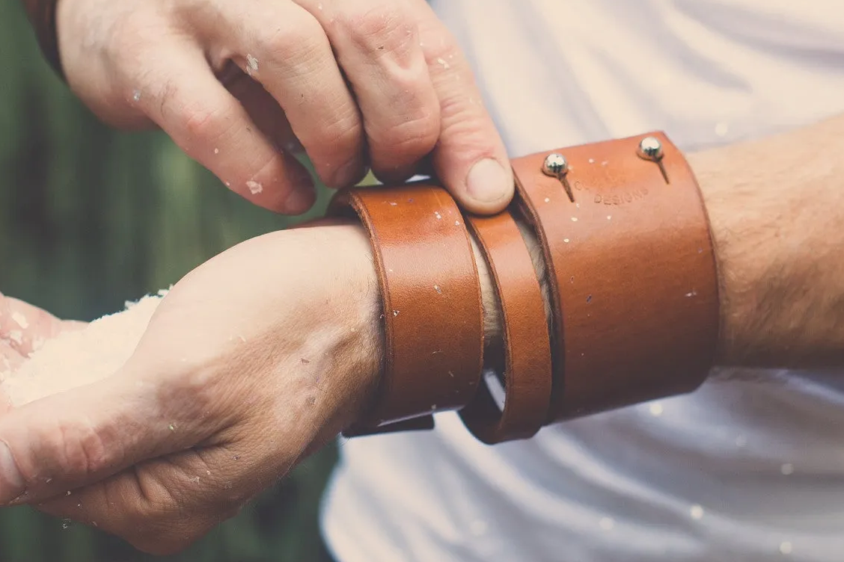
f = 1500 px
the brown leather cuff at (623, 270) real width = 4.5 centimeters
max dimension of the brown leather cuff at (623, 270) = 7.2 centimeters
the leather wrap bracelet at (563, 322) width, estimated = 9.2 centimeters
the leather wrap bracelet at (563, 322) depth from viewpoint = 40.4 centimeters
